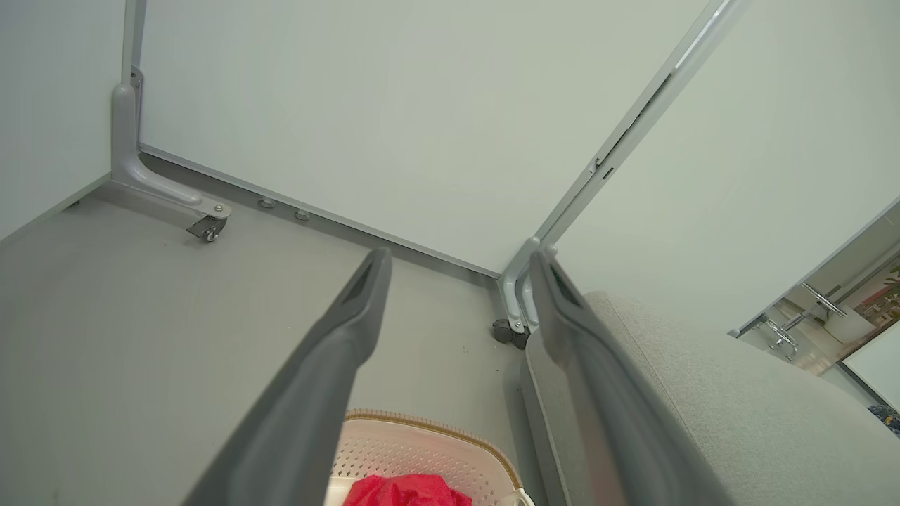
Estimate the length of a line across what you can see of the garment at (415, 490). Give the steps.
Real span ≈ 14.5 cm
Opposite edges: (351, 490), (453, 490)
Span in pixels = 453 − 351 = 102 px
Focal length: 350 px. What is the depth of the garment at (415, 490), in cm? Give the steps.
Distance from the camera = focal length × real span / span in pixels = 350 × 14.5 / 102 = 49.8 cm
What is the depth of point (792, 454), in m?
0.455
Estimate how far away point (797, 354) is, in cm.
236.8
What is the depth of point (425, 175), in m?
0.830
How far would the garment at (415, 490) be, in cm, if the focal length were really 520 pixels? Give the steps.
Distance from the camera = focal length × real span / span in pixels = 520 × 14.5 / 102 = 73.9 cm
